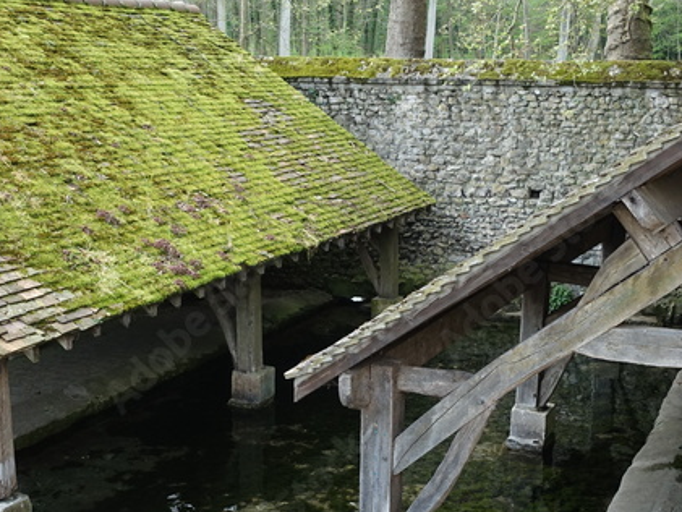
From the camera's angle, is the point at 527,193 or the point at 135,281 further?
the point at 527,193

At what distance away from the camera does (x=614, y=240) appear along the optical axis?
11.1 m

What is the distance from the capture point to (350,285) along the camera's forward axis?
576 inches

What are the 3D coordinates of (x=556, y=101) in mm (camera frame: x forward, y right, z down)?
(13241, 2944, -2097)

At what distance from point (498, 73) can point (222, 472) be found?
7.30 m

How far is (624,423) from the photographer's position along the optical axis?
32.0ft

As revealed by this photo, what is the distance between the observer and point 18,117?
8.35 m

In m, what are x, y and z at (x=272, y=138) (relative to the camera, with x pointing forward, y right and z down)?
(11.60, -0.81, -1.39)

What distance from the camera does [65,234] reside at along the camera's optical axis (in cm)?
736

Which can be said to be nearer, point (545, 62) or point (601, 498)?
point (601, 498)

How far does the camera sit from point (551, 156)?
44.0ft

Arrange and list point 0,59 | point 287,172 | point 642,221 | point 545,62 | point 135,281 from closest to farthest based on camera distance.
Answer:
point 642,221 < point 135,281 < point 0,59 < point 287,172 < point 545,62

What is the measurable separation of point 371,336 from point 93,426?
536cm

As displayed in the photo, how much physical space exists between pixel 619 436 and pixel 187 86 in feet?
20.1

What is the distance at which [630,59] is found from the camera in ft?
45.5

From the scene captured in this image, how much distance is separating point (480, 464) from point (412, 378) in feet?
11.4

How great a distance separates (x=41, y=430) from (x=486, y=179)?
749 cm

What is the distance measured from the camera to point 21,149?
795cm

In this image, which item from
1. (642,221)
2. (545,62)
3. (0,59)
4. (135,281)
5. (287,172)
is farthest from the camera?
(545,62)

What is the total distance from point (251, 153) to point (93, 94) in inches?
77.4

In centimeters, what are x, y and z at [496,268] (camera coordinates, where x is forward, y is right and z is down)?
(467, 76, 6)

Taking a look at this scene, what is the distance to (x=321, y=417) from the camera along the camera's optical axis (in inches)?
391
